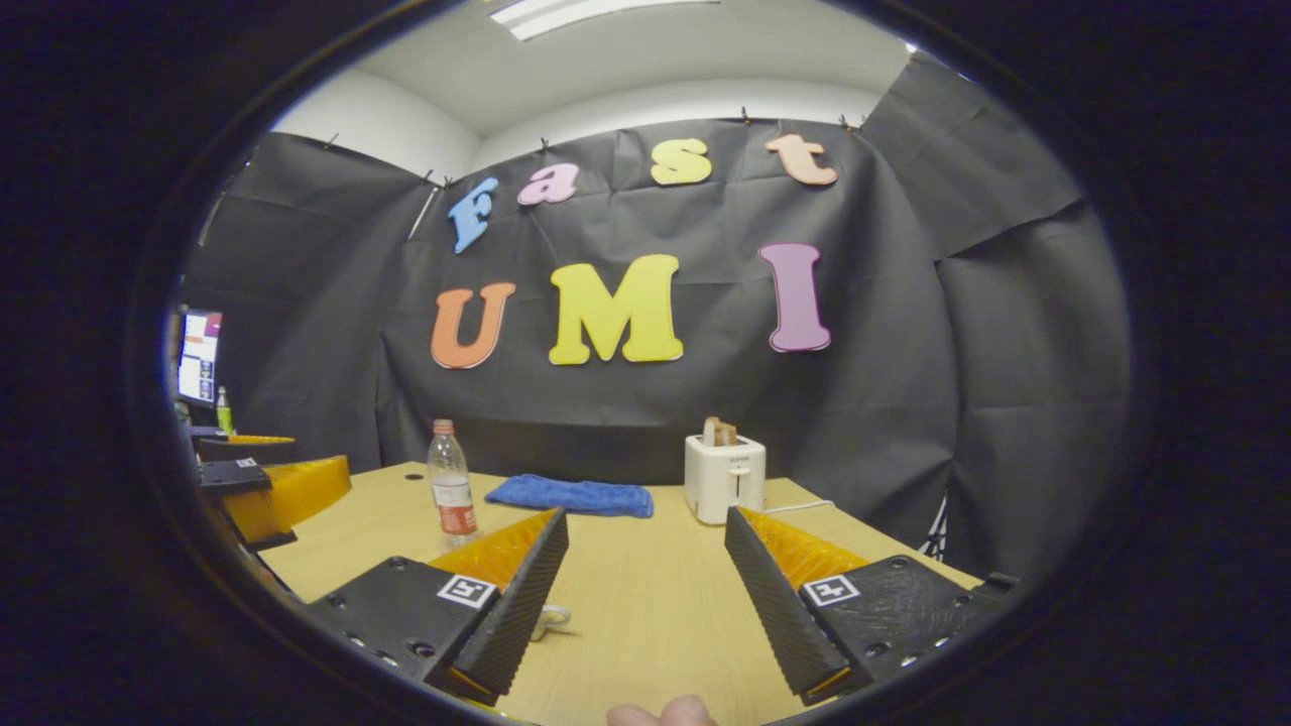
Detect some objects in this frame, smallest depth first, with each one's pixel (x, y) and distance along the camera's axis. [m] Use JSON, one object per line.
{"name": "plastic bottle", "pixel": [447, 463], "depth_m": 0.357}
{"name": "white toaster", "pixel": [717, 479], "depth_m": 0.520}
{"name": "blue towel", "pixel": [526, 490], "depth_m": 0.646}
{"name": "colorful foam letter", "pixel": [799, 328], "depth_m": 0.689}
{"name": "colorful foam letter", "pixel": [796, 154], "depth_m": 0.712}
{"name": "colorful foam letter", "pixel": [641, 298], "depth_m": 0.808}
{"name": "colorful foam letter", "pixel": [678, 161], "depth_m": 0.848}
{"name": "colorful foam letter", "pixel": [446, 350], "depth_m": 0.882}
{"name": "colorful foam letter", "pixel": [554, 184], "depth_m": 0.940}
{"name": "colorful foam letter", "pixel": [468, 215], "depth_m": 0.994}

